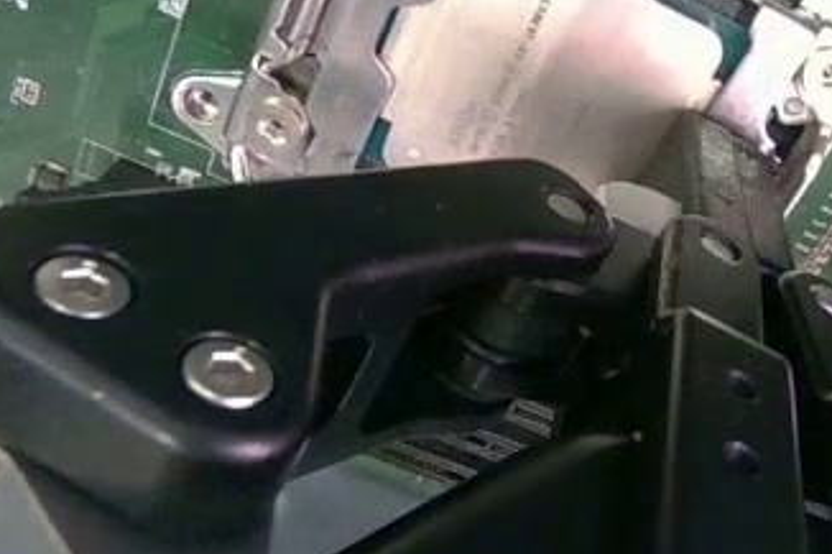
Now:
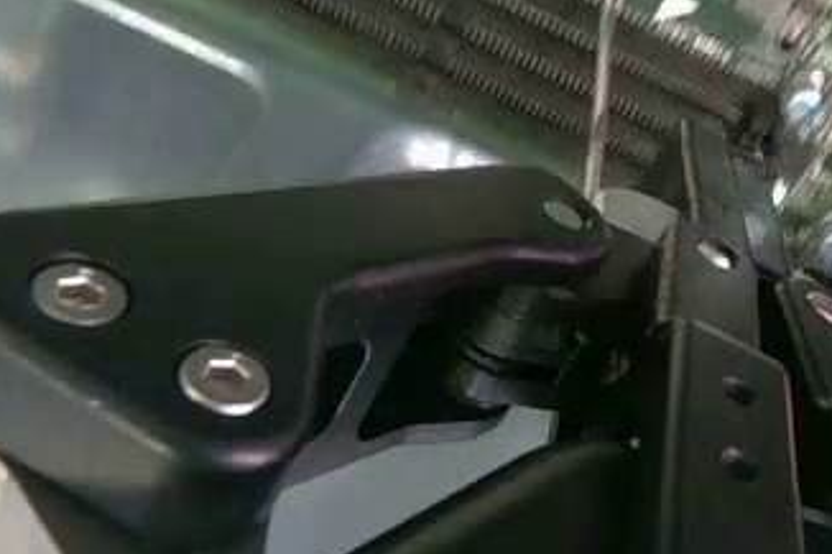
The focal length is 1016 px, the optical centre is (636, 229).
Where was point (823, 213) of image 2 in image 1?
out of view
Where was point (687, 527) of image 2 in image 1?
on the gripper
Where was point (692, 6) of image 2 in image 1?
hidden
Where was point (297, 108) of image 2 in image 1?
[314, 514]
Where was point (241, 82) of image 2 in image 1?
hidden
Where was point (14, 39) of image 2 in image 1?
out of view
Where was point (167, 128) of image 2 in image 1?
out of view
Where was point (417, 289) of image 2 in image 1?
on the gripper
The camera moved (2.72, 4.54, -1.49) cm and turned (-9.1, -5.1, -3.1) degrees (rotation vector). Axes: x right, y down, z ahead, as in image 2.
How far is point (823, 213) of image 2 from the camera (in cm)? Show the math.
In image 1: out of view, so can't triangulate
Depth by eye ≈ 23.2 cm
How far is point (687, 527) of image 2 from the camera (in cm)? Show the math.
In image 1: it moves with the camera, so can't triangulate
Depth by eye ≈ 7.5 cm
